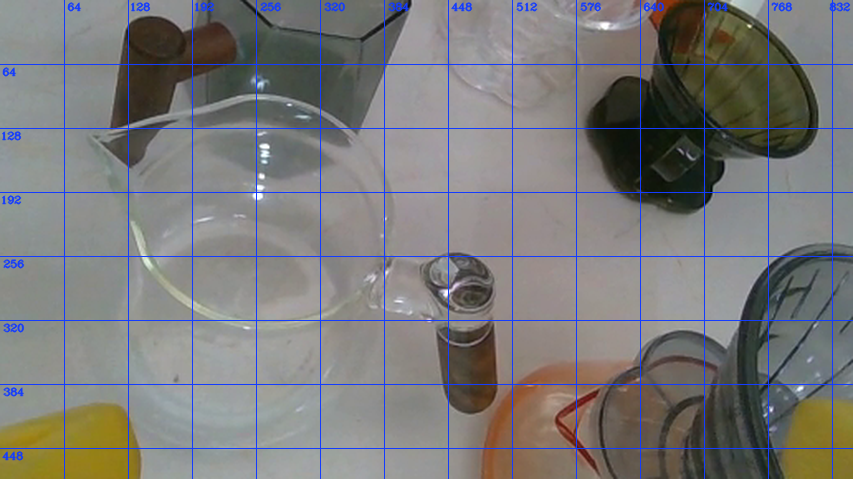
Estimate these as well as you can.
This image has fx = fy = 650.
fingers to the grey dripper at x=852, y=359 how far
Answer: Looks like 16.8cm.
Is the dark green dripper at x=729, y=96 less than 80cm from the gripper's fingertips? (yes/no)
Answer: yes
